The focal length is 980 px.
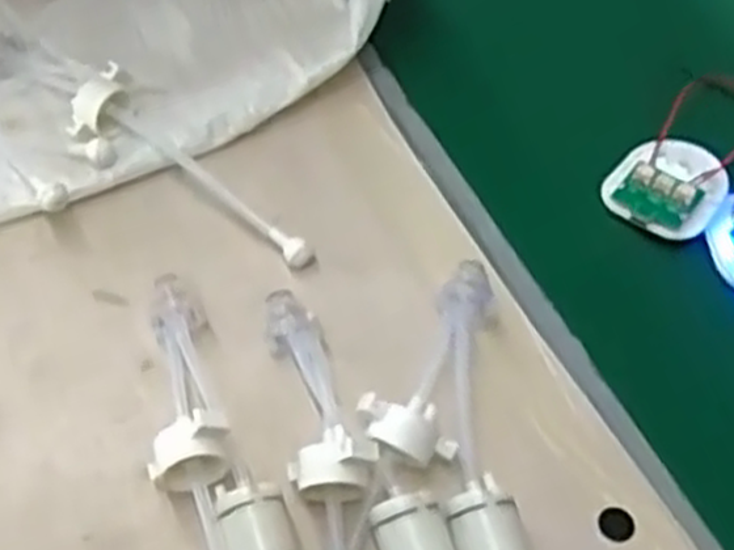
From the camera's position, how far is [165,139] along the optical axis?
46.5 cm

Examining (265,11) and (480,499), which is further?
(265,11)

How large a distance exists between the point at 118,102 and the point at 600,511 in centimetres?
28.5

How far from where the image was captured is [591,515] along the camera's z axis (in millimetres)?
394

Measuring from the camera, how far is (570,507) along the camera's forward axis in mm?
395

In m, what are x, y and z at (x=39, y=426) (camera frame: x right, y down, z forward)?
(-0.137, 0.063, 0.401)

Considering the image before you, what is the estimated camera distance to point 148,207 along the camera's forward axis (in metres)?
0.463

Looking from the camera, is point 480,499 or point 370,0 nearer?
point 480,499

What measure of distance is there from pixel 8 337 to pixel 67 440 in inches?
2.29

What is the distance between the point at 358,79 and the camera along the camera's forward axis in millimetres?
492

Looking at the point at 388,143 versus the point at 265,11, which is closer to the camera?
the point at 388,143

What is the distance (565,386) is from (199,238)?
6.88 inches

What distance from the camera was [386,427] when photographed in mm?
383

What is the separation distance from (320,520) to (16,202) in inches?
8.24

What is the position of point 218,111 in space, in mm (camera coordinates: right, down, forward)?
(-73, -79, 472)

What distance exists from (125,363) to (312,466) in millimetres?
103

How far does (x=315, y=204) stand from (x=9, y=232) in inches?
5.70

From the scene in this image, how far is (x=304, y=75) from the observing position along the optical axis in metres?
0.477

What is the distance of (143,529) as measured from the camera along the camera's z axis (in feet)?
1.246

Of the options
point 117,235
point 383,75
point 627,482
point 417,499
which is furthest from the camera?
point 383,75

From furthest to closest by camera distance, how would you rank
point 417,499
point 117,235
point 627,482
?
point 117,235
point 627,482
point 417,499

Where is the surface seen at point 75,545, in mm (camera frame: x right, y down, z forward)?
(-114, 106, 376)

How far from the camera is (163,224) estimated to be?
0.456 m
